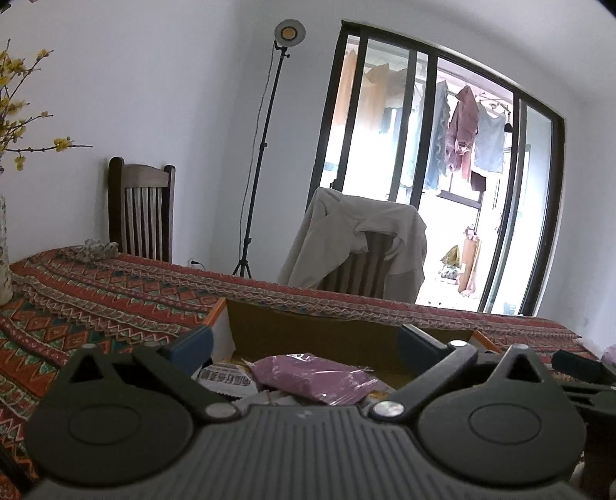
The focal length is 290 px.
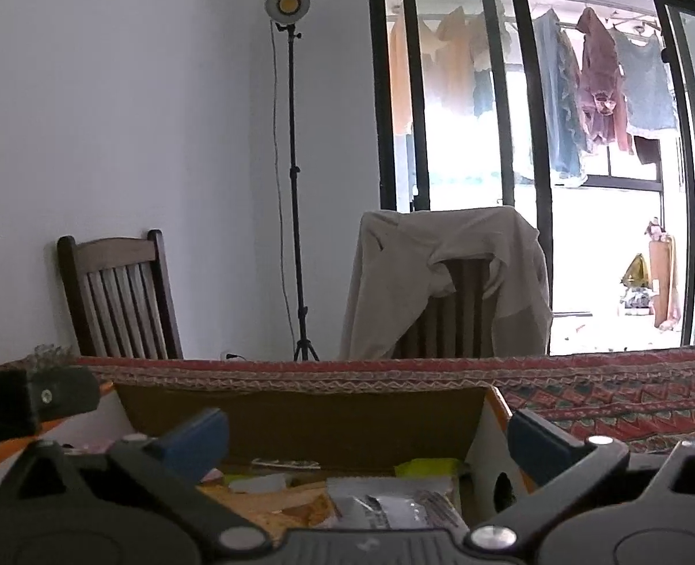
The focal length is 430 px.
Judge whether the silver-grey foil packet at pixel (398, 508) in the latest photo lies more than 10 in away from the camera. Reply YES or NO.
NO
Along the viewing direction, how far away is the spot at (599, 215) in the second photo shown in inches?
Roughly 123.5 in.
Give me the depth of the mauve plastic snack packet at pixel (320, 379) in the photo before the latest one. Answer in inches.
That's 8.0 in.
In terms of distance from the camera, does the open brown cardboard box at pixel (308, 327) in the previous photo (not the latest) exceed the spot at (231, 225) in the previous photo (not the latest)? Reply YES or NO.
NO
